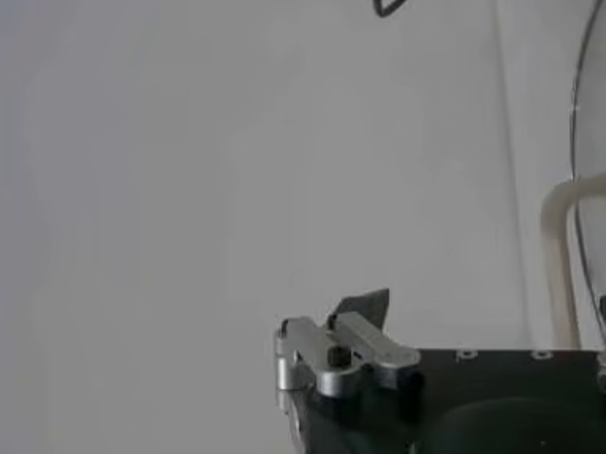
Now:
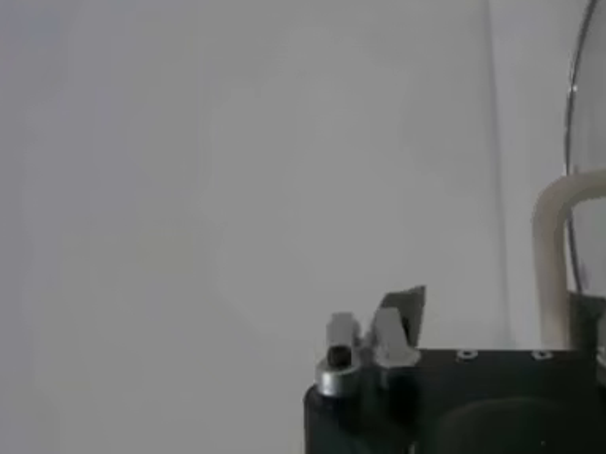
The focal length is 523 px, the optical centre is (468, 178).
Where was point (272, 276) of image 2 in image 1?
[308, 285]
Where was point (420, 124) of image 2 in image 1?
[439, 141]
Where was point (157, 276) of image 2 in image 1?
[204, 287]
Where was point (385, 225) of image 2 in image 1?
[409, 235]
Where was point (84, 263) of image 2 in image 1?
[139, 277]
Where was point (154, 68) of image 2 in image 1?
[201, 100]
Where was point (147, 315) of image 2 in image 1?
[195, 324]
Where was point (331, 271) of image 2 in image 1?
[361, 279]
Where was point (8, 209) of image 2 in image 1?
[74, 229]
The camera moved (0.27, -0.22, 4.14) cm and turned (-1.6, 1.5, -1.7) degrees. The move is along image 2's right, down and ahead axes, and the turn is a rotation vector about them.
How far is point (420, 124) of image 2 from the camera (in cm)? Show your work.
In image 1: (439, 141)
Lens distortion: small
Without the rotation = (439, 141) rotated by (1.6, -1.5, 1.7) degrees = (426, 125)
Parallax in x = 426 - 420 = 6 px, too small to triangulate
Estimated depth: about 48.1 cm
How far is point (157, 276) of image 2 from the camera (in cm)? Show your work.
In image 1: (204, 287)
Lens distortion: small
Without the rotation = (204, 287) rotated by (1.6, -1.5, 1.7) degrees = (185, 265)
Parallax in x = 185 - 157 = 28 px
Pixels from centre = 185 - 468 = -283 px
Depth = (focal length * move right - pixels from centre * move ahead) / parallax = (523 * 0.27 - (-283) * 4.14) / 28 = (141.21 - (-1171.62)) / 28 = 1312.83 / 28 = 46.9 cm
